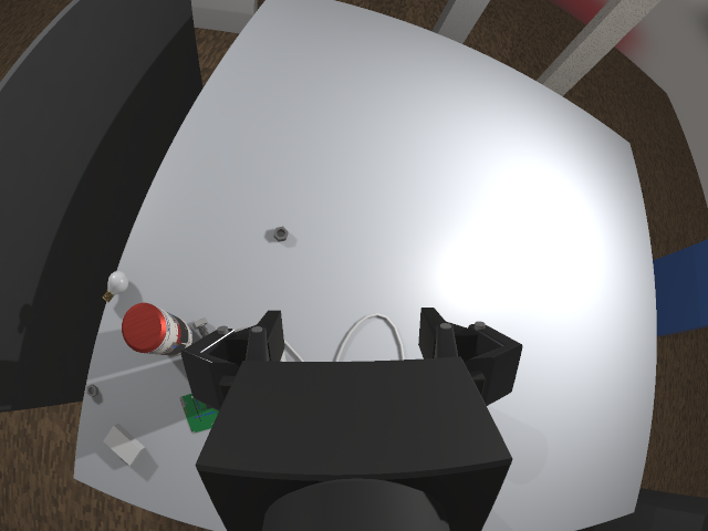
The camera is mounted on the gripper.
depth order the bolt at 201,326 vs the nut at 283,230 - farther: the nut
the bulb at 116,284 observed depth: 16.0 inches
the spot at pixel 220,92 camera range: 21.9 inches
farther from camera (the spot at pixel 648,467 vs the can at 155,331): the spot at pixel 648,467
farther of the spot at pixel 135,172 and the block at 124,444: the spot at pixel 135,172
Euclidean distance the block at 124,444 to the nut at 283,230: 15.3 inches
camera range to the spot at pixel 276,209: 20.4 inches
